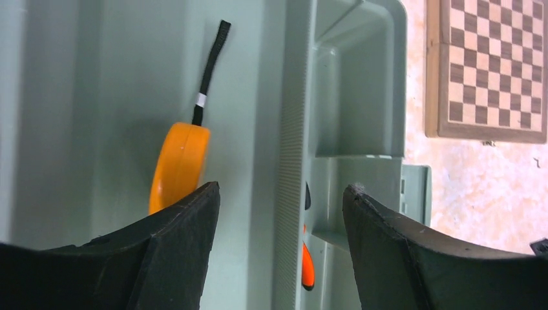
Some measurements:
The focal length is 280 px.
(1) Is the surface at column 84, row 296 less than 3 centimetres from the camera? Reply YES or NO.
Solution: NO.
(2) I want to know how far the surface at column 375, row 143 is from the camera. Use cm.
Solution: 30.7 centimetres.
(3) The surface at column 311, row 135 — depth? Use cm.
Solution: 36.2 centimetres.
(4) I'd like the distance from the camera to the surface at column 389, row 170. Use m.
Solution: 0.285 metres.
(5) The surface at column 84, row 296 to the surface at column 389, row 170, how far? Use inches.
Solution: 10.9 inches.
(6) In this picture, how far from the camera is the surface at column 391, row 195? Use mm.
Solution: 284 millimetres.
